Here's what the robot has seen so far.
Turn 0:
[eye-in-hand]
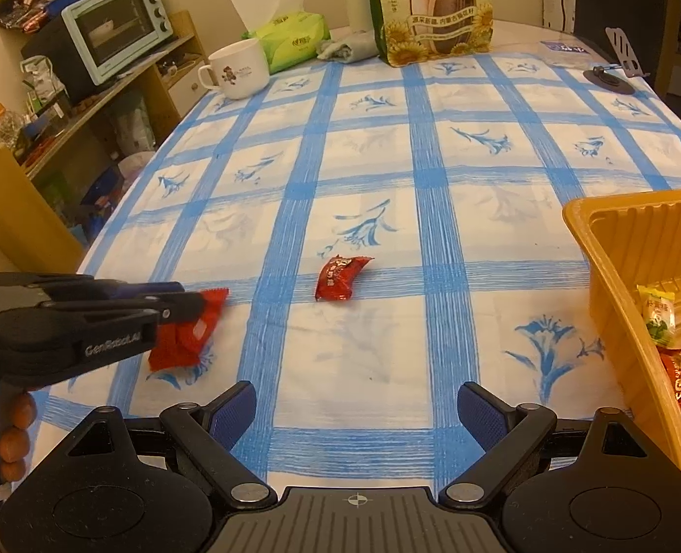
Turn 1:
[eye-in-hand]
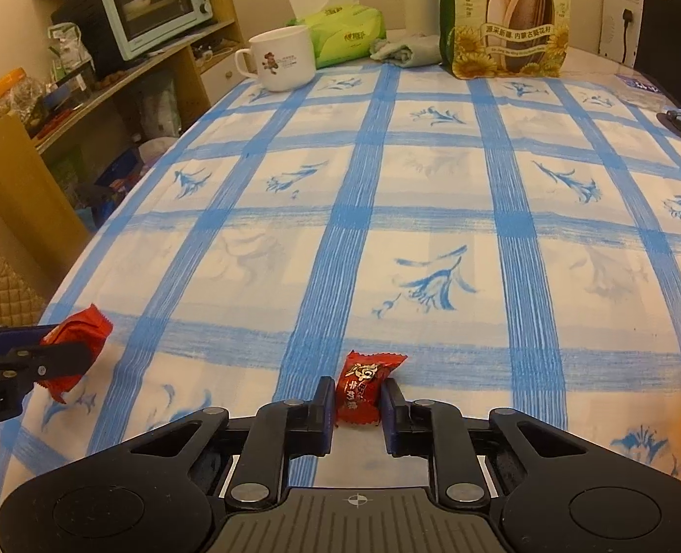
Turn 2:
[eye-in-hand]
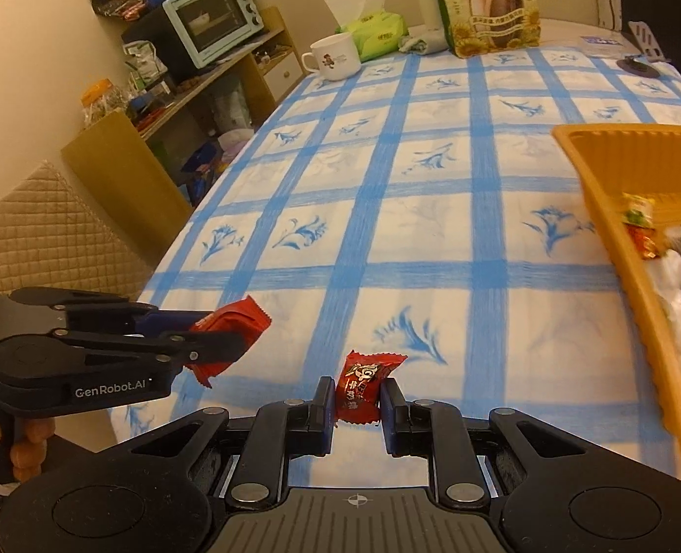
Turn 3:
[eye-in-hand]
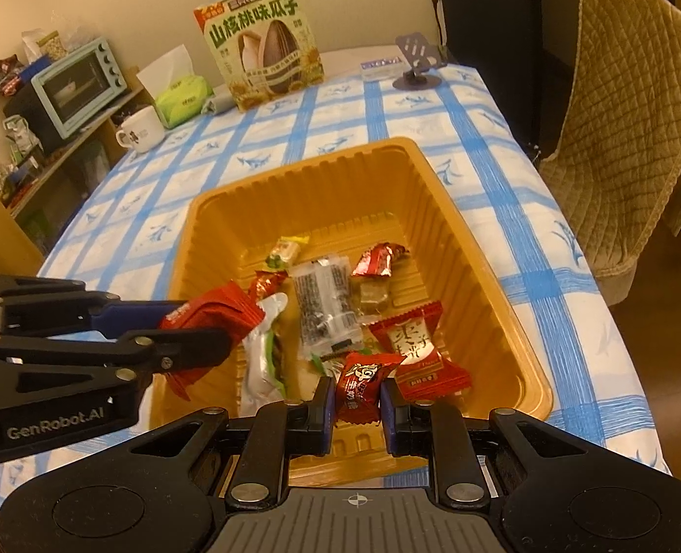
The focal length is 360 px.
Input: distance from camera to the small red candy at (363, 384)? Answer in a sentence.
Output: The distance between the camera and the small red candy at (363, 384) comes out to 135 mm.
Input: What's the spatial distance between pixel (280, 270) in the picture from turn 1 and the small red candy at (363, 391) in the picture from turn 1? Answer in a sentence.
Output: A string stretched from pixel (280, 270) in the picture from turn 1 to the small red candy at (363, 391) in the picture from turn 1 would measure 120 mm.
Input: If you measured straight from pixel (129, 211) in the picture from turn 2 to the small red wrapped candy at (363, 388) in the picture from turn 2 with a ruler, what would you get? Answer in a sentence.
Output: Taking depth into account, pixel (129, 211) in the picture from turn 2 and the small red wrapped candy at (363, 388) in the picture from turn 2 are 1146 mm apart.
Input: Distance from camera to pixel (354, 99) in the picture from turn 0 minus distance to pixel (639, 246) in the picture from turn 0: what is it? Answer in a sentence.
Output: Relative to the camera, pixel (354, 99) in the picture from turn 0 is deeper than pixel (639, 246) in the picture from turn 0 by 255 mm.
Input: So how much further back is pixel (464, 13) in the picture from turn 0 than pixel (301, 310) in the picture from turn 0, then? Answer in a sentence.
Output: Taking pixel (301, 310) in the picture from turn 0 as the reference, pixel (464, 13) in the picture from turn 0 is farther away by 186 mm.
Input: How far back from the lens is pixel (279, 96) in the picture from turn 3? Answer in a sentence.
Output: Looking through the camera, pixel (279, 96) in the picture from turn 3 is about 671 mm away.
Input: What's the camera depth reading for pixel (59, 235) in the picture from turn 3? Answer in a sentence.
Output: Along the camera's viewing axis, pixel (59, 235) in the picture from turn 3 is 1113 mm out.
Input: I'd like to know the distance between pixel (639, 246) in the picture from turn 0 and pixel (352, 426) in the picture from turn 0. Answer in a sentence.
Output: Between pixel (639, 246) in the picture from turn 0 and pixel (352, 426) in the picture from turn 0, the distance is 206 mm.
